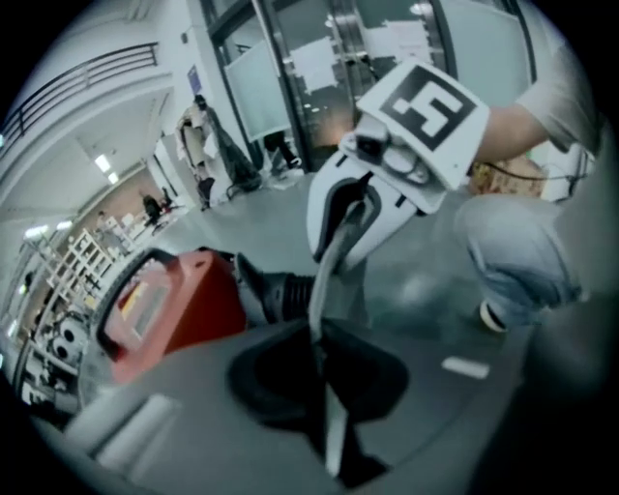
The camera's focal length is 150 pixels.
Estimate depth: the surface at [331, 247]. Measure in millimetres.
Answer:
around 142 millimetres
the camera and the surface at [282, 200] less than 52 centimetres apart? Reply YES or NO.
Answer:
NO
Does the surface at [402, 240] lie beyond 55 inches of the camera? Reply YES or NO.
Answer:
NO
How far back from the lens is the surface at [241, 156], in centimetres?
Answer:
around 163.1 centimetres
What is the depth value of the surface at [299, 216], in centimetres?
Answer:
around 98.4 centimetres
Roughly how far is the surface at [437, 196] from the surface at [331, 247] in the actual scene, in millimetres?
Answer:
around 109 millimetres
